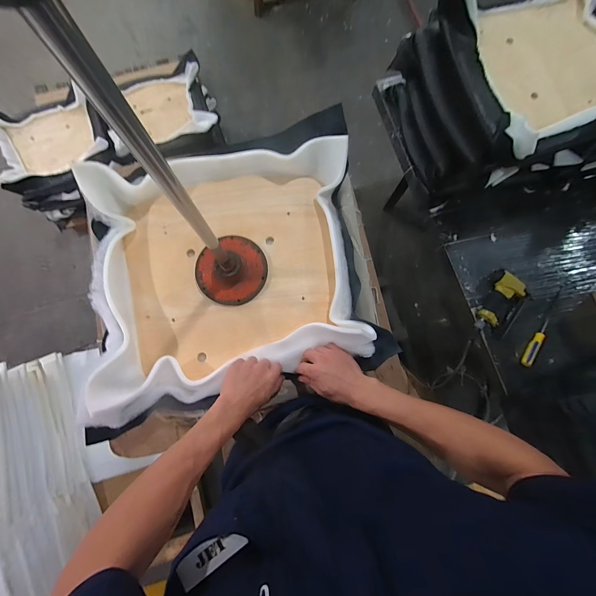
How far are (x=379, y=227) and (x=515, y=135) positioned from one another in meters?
1.341

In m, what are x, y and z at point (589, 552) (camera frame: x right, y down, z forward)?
(0.273, 0.238, 0.272)

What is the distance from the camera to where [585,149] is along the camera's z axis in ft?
3.021

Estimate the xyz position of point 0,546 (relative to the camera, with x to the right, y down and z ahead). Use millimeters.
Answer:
(-992, 828, 969)

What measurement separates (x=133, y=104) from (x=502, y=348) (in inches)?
75.65

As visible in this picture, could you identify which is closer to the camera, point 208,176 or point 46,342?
point 208,176

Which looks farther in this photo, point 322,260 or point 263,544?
point 322,260

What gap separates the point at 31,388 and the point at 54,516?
51.7 cm

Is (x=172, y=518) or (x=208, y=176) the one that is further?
(x=208, y=176)

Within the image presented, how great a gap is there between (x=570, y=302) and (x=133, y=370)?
1384 millimetres

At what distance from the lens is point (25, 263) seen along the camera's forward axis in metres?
1.655

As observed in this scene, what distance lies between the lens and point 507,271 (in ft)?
3.180

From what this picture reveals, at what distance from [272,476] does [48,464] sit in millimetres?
1414

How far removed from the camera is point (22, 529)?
1047 mm

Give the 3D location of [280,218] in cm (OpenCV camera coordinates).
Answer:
(-3.9, -17.6, 64.7)

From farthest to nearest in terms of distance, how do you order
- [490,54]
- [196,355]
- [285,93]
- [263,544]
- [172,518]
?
1. [285,93]
2. [490,54]
3. [196,355]
4. [172,518]
5. [263,544]

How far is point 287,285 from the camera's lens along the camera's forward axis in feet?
2.024

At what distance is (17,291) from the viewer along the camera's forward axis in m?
1.676

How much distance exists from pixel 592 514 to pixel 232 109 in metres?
2.354

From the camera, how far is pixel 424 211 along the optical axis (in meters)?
1.075

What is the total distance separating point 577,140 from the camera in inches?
34.10

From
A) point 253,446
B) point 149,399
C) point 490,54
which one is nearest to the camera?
point 253,446

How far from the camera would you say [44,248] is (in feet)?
5.503
